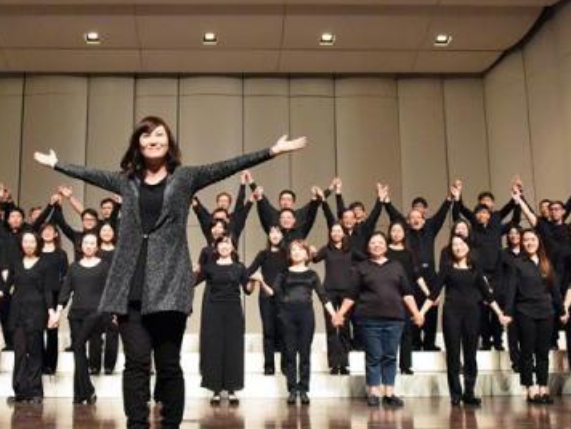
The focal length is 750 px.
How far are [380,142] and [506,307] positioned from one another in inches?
283

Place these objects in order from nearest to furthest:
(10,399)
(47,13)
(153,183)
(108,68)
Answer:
(153,183), (10,399), (47,13), (108,68)

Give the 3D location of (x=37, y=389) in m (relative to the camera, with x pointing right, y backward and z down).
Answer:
(-2.14, -6.36, 1.51)

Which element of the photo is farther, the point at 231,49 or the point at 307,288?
the point at 231,49

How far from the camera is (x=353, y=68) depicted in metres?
13.3

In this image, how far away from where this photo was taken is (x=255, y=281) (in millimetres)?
6717

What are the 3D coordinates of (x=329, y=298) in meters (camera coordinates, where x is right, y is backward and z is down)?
(0.40, -7.11, 0.78)

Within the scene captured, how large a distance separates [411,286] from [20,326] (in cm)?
363

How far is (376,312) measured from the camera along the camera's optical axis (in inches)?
254

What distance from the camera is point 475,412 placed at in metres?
5.60

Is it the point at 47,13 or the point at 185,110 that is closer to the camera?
the point at 47,13

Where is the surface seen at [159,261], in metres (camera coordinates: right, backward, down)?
(-0.55, -3.24, 0.20)

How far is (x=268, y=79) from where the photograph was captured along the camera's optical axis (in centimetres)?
1360

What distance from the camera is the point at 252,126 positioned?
13410mm

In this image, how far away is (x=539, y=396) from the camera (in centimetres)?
648

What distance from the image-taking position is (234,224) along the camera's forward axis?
8.32m

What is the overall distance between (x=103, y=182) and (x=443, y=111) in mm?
11178

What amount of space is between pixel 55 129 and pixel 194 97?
2.53 meters

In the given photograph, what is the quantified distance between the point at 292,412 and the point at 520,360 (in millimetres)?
2235

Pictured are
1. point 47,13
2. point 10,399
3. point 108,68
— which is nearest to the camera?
point 10,399

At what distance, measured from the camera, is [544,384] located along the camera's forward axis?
21.6ft

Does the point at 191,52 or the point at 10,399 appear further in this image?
the point at 191,52

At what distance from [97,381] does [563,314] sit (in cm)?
437
